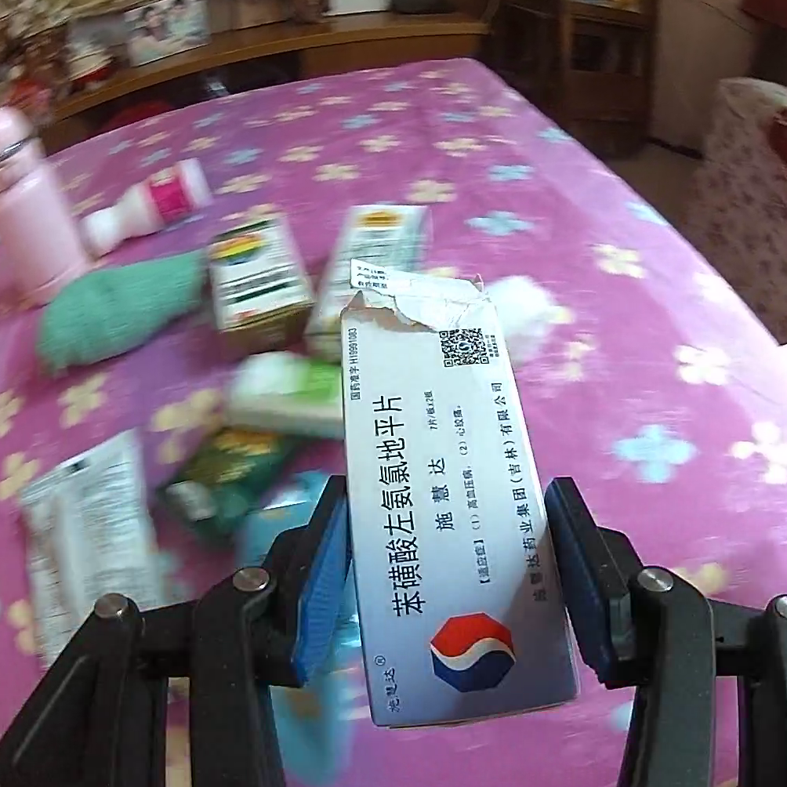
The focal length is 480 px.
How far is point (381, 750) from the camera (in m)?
0.144
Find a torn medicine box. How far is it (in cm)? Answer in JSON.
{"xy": [458, 589], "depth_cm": 9.5}
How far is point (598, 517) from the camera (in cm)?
21.3
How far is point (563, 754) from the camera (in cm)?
14.3
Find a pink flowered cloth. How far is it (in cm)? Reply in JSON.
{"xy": [658, 395], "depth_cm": 26.1}
